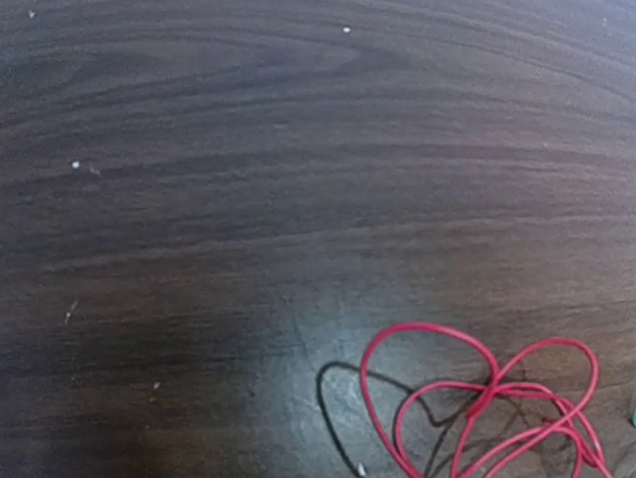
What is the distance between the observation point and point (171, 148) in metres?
0.171

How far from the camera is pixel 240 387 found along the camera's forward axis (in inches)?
5.49

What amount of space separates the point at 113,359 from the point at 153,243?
42 mm

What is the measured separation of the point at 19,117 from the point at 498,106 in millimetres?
227

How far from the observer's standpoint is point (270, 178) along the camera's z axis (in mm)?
173

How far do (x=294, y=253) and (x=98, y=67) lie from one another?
0.126 m

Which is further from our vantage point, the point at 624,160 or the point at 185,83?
the point at 624,160

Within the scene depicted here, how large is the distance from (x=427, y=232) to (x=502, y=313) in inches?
1.72

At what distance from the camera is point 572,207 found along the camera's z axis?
199 mm

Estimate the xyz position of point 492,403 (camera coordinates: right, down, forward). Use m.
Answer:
(0.064, 0.060, 0.151)

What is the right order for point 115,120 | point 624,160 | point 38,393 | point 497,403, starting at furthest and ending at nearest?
point 624,160
point 115,120
point 497,403
point 38,393

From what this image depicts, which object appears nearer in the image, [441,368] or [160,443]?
[160,443]

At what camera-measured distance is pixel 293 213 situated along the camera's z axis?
16.9 centimetres

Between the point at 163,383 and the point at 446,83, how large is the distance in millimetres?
186

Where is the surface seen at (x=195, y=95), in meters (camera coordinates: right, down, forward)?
(-0.052, -0.061, 0.184)

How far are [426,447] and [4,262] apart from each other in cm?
16.5

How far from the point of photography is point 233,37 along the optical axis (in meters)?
0.202

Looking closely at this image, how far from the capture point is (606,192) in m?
0.209

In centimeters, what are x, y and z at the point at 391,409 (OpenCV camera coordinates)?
(2.4, 5.7, 14.5)

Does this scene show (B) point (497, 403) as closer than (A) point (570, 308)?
Yes

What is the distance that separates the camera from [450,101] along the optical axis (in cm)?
21.0

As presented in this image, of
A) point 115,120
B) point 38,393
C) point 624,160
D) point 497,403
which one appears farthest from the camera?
point 624,160

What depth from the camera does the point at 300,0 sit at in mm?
223
